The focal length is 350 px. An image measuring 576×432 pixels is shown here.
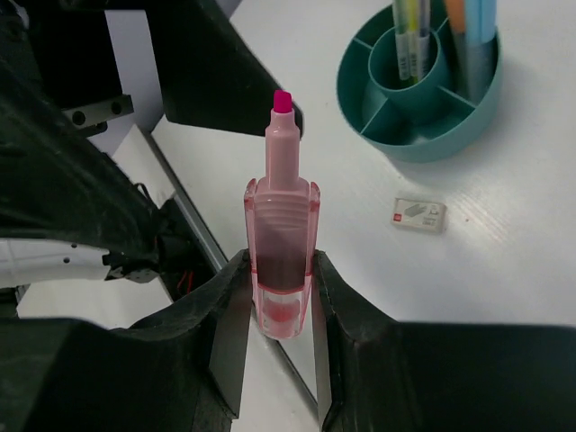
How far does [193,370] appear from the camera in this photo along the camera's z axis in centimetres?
6.0

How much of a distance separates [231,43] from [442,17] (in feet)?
0.884

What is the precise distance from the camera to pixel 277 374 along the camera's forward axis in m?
0.470

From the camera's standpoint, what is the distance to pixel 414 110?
33.8 cm

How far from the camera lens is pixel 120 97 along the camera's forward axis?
166mm

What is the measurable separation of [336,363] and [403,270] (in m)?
0.375

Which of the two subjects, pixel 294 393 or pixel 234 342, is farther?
pixel 294 393

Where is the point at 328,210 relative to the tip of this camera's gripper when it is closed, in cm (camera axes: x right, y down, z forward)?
(4.8, -2.3, 31.1)

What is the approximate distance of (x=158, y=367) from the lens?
5.0cm

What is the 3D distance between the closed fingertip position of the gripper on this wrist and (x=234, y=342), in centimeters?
5.5

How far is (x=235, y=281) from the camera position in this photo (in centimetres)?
10.7

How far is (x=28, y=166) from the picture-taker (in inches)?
3.32

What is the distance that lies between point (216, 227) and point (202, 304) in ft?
1.591

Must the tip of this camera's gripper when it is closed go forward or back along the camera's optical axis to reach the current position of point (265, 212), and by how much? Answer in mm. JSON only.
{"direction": "back", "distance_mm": 29}

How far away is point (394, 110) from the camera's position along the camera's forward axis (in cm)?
34.9

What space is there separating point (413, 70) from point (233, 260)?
28.4 cm

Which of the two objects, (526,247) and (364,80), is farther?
(364,80)

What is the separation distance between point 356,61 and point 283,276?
0.313m

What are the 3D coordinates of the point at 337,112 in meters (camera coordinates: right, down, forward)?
(0.056, -0.133, 0.467)

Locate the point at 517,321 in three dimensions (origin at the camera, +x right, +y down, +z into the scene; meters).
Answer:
(0.215, 0.105, 0.339)

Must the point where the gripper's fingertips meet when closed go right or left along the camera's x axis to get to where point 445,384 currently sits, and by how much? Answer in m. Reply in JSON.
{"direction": "right", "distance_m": 0.019}

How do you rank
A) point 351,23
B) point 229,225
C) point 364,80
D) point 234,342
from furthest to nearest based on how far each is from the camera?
point 229,225, point 351,23, point 364,80, point 234,342

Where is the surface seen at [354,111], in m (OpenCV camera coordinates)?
(0.065, -0.113, 0.391)

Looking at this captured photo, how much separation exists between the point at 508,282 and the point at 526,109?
0.575ft

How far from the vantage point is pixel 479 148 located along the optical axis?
0.374m

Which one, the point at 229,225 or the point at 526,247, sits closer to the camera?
the point at 526,247

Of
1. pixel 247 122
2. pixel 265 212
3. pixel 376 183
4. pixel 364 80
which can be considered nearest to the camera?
pixel 265 212
